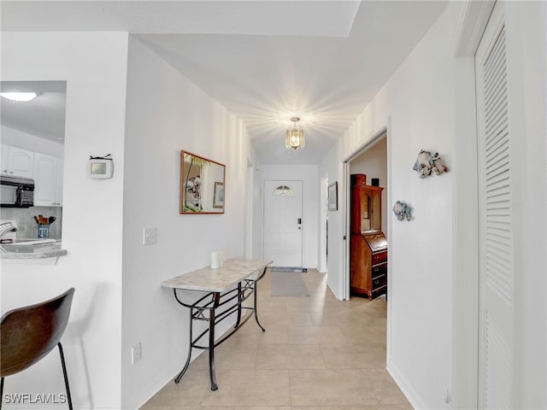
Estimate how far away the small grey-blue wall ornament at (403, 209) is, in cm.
181.2
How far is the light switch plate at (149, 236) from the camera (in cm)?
174.2
